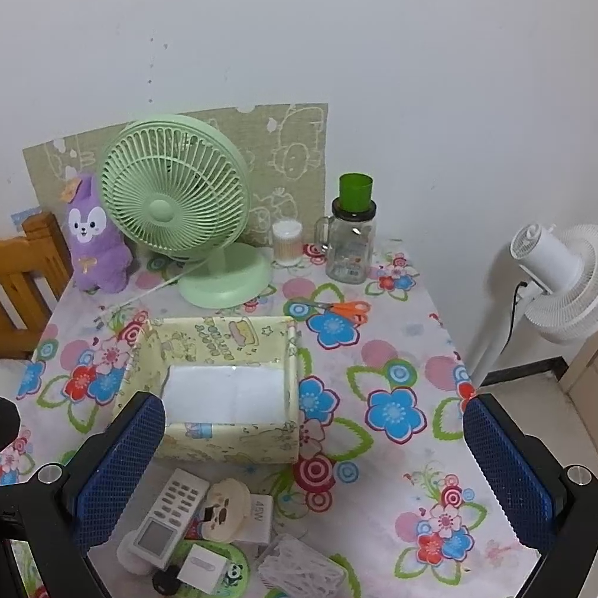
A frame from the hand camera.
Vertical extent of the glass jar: 13.3cm
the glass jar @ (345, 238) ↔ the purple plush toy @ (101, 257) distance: 43.7cm
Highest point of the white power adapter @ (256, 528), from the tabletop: 2.8cm
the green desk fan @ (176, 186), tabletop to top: 31.2cm
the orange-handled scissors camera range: 58.7cm
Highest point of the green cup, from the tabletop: 18.5cm
